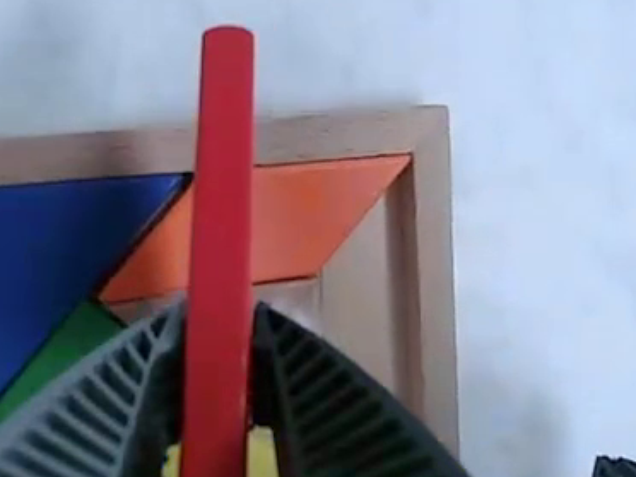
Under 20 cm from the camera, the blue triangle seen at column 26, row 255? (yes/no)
yes

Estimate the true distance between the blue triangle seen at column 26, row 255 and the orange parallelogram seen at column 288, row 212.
about 5 cm

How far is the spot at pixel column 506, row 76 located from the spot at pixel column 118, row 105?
about 9 cm

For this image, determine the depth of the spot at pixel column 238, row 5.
about 16 cm

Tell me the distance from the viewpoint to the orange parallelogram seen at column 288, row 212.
about 17 cm

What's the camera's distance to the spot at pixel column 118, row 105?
about 16 cm

